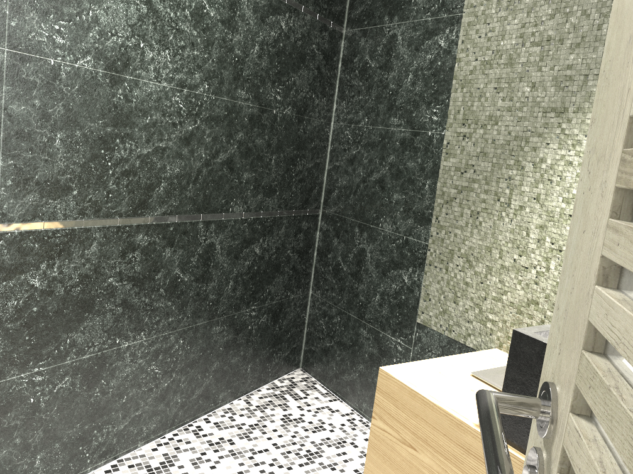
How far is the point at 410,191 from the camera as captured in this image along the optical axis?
2.81 m

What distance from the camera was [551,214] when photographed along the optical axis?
2.07m

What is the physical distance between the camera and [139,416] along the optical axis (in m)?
2.62

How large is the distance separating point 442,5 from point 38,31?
1.73m

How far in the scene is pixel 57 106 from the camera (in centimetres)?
202

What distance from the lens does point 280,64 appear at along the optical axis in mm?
2940

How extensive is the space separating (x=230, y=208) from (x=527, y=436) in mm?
1859

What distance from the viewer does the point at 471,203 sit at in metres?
2.44

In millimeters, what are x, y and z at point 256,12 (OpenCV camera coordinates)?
(-284, -1082, 2717)

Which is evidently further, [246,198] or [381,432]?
[246,198]

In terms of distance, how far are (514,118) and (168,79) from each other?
4.76ft

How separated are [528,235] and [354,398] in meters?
1.54

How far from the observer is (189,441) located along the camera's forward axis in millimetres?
2746

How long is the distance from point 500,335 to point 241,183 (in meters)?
1.48

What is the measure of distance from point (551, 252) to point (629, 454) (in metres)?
1.84

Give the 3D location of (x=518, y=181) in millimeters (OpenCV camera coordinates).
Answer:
(845, -233, 2207)

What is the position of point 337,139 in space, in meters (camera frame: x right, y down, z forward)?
(0.13, -0.60, 3.42)

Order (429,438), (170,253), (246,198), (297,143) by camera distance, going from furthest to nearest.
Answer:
(297,143) > (246,198) > (170,253) > (429,438)

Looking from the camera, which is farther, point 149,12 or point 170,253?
point 170,253

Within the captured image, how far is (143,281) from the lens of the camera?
2483mm

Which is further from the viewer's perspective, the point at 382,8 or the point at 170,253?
the point at 382,8

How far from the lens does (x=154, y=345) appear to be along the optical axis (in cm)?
261

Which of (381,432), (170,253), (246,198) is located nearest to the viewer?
(381,432)
